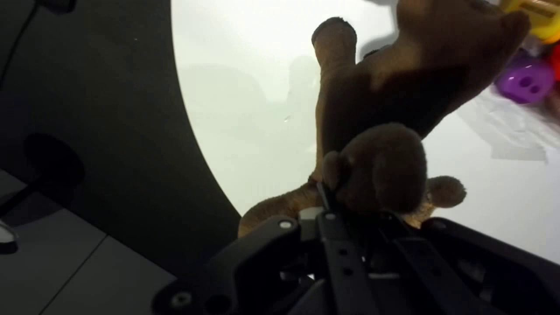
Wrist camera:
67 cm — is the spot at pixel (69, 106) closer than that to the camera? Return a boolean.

False

